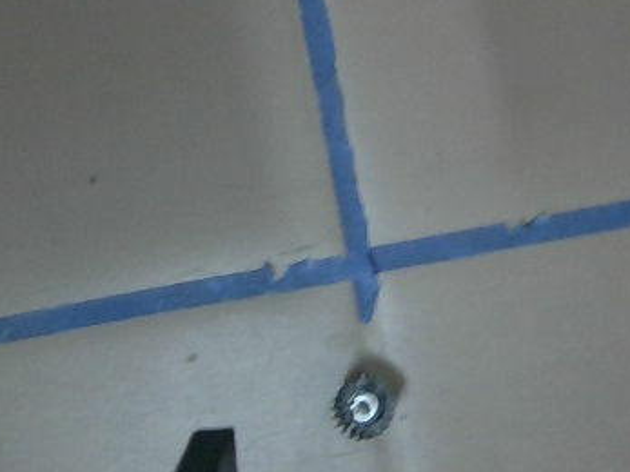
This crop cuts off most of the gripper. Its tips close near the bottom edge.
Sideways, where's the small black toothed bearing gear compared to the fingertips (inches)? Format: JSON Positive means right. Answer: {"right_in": -0.8}
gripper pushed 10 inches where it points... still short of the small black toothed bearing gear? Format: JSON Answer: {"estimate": false}
